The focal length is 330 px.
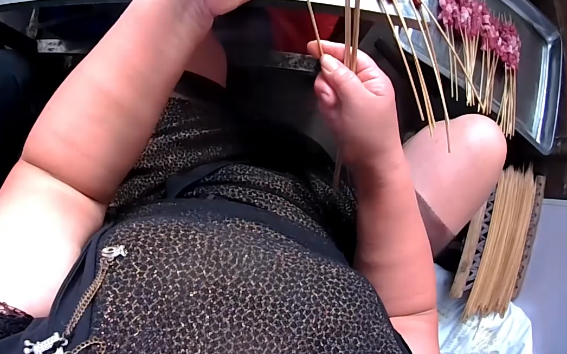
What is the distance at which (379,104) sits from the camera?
29.1 centimetres

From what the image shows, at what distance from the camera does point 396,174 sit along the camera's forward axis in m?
0.306

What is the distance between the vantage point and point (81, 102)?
0.697 ft

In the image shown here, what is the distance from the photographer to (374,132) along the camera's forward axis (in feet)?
0.969

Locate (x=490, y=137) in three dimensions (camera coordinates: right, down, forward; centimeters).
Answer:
(26.5, -3.6, 35.8)

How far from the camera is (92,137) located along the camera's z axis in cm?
22.1

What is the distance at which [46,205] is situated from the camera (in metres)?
0.190

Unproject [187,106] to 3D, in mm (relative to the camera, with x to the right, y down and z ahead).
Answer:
(-124, -91, 412)

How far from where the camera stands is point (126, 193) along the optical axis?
0.390 meters

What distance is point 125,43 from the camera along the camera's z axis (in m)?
0.215

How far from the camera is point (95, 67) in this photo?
216mm
